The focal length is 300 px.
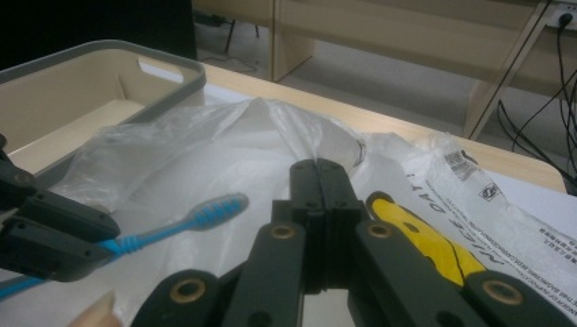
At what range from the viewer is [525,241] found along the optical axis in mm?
274

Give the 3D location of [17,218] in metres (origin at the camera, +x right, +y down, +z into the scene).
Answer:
(-0.111, 0.022, 0.120)

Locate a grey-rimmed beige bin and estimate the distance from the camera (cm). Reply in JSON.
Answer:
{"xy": [102, 51], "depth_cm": 41.2}

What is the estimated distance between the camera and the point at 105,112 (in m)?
0.429

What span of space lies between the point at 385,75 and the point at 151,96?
204.0 centimetres

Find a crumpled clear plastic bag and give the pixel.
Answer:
[225, 143]

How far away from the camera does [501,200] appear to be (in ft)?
0.990

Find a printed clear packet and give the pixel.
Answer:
(491, 225)

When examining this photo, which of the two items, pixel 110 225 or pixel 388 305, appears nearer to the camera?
pixel 388 305

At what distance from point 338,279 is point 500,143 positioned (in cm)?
187.6

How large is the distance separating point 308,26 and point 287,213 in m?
1.760

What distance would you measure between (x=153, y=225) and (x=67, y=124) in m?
0.238

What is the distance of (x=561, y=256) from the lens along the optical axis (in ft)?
0.862

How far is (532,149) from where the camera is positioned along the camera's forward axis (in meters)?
1.549

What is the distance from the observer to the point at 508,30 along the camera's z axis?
4.088 ft

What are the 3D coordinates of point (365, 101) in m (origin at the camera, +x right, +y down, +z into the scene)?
(0.493, -0.397, 1.888)

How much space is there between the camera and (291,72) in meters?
2.104

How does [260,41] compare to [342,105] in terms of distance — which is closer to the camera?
[342,105]

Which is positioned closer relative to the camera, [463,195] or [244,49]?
[463,195]

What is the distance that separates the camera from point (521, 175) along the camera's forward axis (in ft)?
1.333
